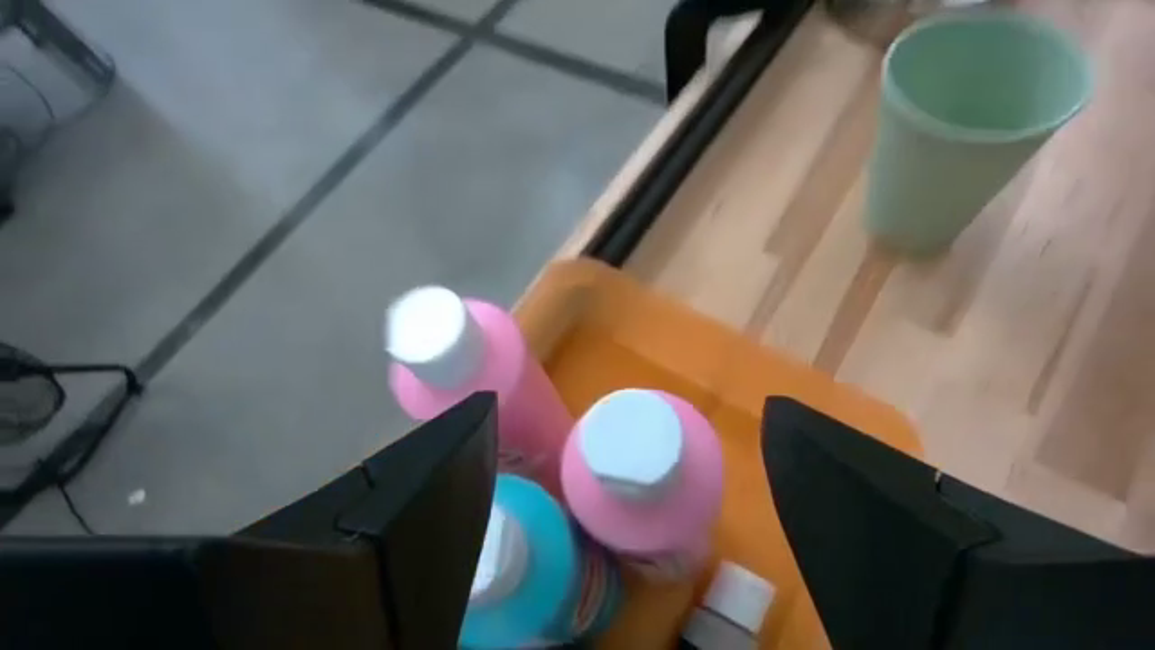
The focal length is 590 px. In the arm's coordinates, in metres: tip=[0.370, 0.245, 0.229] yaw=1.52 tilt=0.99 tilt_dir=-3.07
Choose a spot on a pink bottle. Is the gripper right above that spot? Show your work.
Pink bottle: at (643, 481)
Where the gripper would land: (663, 534)
Offset right in the picture ≈ -0.002 m
Offset up in the picture ≈ 0.007 m
Picture right, in the arm's axes = (cos(yaw), sin(yaw)) = (cos(1.52), sin(1.52)) = (0.051, 0.999)
Picture up, in the arm's axes = (-sin(yaw), cos(yaw)) = (-0.999, 0.051)
Move = offset right × picture right + offset up × picture up = -0.002 × (0.051, 0.999) + 0.007 × (-0.999, 0.051) = (-0.007, -0.002) m
New position = tip + move = (0.370, 0.245) + (-0.007, -0.002) = (0.363, 0.243) m
Length of the move = √((-0.007)² + (-0.002)²) = 0.007 m
Lined up (within 0.02 m)? 0.007 < 0.02, so yes
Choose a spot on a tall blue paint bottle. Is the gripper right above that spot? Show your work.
Tall blue paint bottle: at (547, 580)
Where the gripper would land: (663, 534)
Offset right in the picture ≈ -0.033 m
Offset up in the picture ≈ -0.010 m
Picture right, in the arm's axes = (cos(yaw), sin(yaw)) = (cos(1.52), sin(1.52)) = (0.051, 0.999)
Picture up, in the arm's axes = (-sin(yaw), cos(yaw)) = (-0.999, 0.051)
Move = offset right × picture right + offset up × picture up = -0.033 × (0.051, 0.999) + (-0.010) × (-0.999, 0.051) = (0.008, -0.033) m
New position = tip + move = (0.370, 0.245) + (0.008, -0.033) = (0.378, 0.212) m
Length of the move = √(0.008² + (-0.033)²) = 0.034 m
Lined up (within 0.02 m)? 0.034 ≥ 0.02, so no
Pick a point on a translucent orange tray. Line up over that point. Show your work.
Translucent orange tray: at (616, 336)
Where the gripper would land: (663, 534)
Offset right in the picture ≈ -0.025 m
Offset up in the picture ≈ 0.150 m
Picture right, in the arm's axes = (cos(yaw), sin(yaw)) = (cos(1.52), sin(1.52)) = (0.051, 0.999)
Picture up, in the arm's axes = (-sin(yaw), cos(yaw)) = (-0.999, 0.051)
Move = offset right × picture right + offset up × picture up = -0.025 × (0.051, 0.999) + 0.150 × (-0.999, 0.051) = (-0.151, -0.017) m
New position = tip + move = (0.370, 0.245) + (-0.151, -0.017) = (0.219, 0.228) m
Length of the move = √((-0.151)² + (-0.017)²) = 0.152 m
Lined up before moving (within 0.02 m)? 0.152 ≥ 0.02, so no
